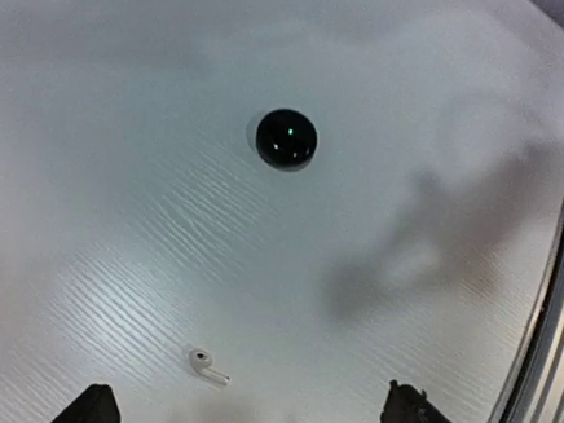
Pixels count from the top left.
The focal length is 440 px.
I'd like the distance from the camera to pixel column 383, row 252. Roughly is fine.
~35 cm.
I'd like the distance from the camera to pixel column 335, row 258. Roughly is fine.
~34 cm.
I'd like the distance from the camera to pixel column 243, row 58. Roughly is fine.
~39 cm.
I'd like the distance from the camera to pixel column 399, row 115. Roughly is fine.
~41 cm.
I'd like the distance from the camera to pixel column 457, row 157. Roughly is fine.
~41 cm.
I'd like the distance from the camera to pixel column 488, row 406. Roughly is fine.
~33 cm.
